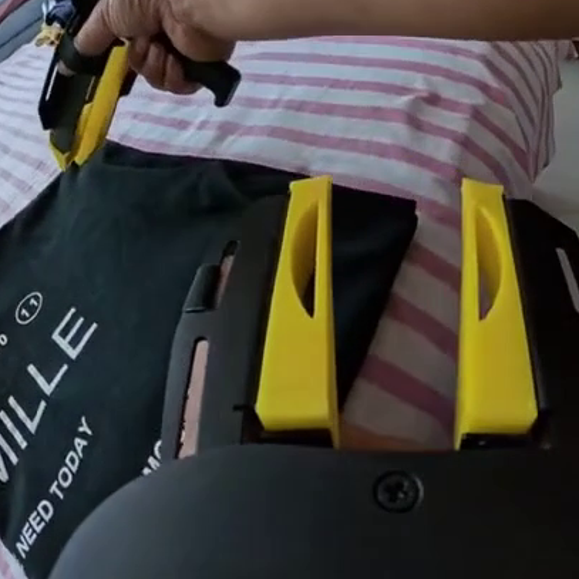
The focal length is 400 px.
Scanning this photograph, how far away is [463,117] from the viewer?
1.313ft

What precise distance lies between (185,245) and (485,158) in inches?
13.10

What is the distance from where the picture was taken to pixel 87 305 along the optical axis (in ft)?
1.34

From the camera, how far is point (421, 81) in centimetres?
43.2

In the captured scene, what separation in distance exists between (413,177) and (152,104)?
502 mm

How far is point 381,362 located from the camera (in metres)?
0.31

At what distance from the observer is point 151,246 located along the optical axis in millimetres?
403

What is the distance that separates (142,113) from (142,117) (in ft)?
0.05

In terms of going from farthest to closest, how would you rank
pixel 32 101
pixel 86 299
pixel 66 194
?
1. pixel 32 101
2. pixel 66 194
3. pixel 86 299

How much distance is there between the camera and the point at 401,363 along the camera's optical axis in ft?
1.03

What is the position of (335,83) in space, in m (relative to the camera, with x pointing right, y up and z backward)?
(0.053, 0.270, -0.481)

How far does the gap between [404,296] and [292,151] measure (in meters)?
0.23

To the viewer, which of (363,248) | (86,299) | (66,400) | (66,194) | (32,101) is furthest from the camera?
(32,101)

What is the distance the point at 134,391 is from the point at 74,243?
0.25 metres

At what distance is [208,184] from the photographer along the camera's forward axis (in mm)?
382

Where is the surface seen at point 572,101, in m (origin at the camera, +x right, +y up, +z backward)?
(1.296, 0.820, -1.384)

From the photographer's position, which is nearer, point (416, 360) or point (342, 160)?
point (416, 360)

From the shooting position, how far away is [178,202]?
1.351ft

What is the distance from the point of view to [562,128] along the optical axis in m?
1.34

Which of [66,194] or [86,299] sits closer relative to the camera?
[86,299]

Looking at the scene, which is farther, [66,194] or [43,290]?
[66,194]

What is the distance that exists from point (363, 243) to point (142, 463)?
238mm

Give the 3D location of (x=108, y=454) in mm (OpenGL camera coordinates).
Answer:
(-146, -136, -305)
